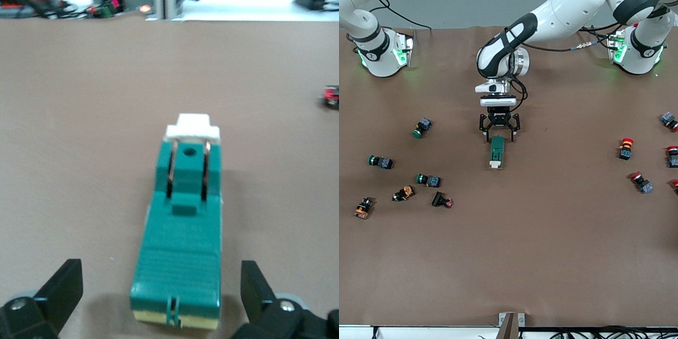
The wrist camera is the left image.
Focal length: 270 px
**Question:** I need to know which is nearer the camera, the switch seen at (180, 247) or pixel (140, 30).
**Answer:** The switch seen at (180, 247).

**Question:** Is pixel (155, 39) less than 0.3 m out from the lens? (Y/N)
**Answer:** N.

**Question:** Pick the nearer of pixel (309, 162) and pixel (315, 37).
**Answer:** Pixel (309, 162).

